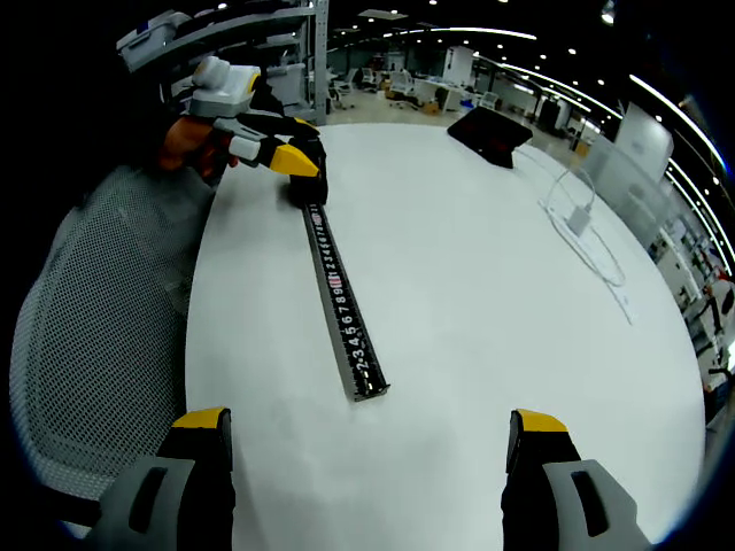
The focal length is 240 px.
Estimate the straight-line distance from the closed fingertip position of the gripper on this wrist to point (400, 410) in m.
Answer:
0.04

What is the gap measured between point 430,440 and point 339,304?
0.416 ft

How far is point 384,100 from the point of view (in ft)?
11.01

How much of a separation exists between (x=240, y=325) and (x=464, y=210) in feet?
0.96

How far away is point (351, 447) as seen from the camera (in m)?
0.14

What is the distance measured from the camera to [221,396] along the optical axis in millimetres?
150

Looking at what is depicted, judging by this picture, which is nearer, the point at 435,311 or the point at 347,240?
the point at 435,311

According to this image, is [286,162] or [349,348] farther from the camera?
[286,162]

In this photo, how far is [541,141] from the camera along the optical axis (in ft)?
9.19

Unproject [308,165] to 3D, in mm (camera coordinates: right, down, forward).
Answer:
(-69, -141, 240)

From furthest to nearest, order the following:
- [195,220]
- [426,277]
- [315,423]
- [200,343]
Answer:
1. [195,220]
2. [426,277]
3. [200,343]
4. [315,423]

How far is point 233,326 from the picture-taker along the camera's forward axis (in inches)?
7.27

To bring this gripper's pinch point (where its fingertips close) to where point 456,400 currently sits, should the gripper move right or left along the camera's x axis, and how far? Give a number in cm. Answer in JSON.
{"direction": "right", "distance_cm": 6.1}

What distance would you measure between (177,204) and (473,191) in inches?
17.23

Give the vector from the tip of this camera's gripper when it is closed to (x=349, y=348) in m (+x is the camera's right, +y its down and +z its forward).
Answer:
(-0.019, -0.020, 0.050)

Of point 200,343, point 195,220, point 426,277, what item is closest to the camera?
point 200,343

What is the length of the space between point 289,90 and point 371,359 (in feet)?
5.12

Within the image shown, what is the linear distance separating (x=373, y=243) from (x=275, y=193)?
16.7 cm

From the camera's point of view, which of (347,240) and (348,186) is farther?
(348,186)

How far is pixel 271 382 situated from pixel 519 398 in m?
0.20

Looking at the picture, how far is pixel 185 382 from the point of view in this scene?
0.500 feet

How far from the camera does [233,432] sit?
0.446 feet

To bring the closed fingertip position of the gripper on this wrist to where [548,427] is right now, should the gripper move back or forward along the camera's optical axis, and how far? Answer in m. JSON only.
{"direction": "back", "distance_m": 0.055}

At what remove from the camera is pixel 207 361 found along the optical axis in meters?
0.16

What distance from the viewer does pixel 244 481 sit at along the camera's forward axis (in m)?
0.12

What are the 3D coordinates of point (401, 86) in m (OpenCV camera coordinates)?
(0.583, -3.796, 3.280)

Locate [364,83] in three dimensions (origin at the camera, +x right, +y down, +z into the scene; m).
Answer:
(-0.105, -4.247, 3.594)
